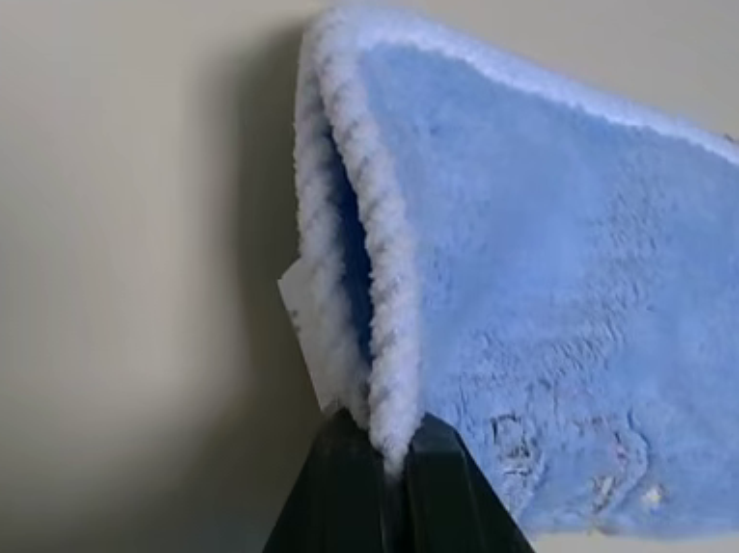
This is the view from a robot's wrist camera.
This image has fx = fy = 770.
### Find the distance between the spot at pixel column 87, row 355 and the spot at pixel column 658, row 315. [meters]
about 0.119 m

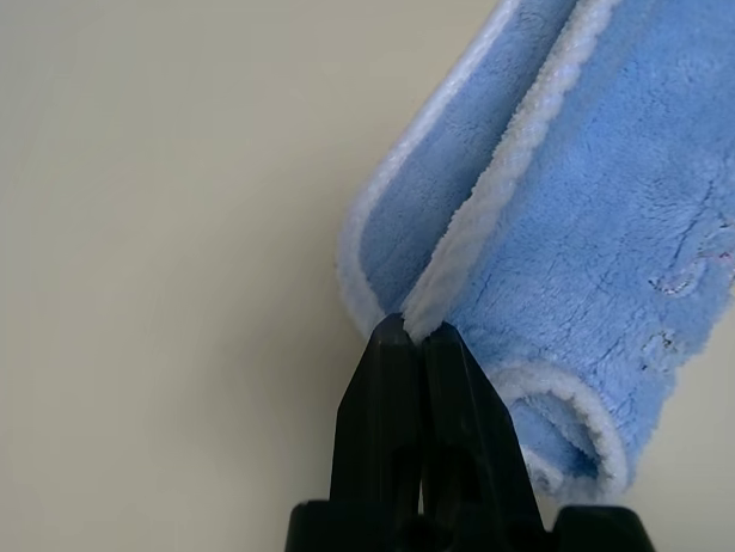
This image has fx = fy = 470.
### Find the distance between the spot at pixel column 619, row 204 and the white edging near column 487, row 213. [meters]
about 0.045 m

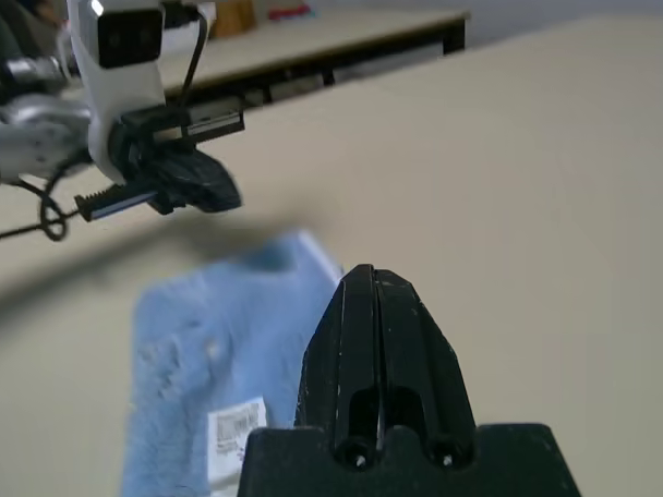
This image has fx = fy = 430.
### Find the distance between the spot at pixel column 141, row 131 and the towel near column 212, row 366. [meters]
about 0.160 m

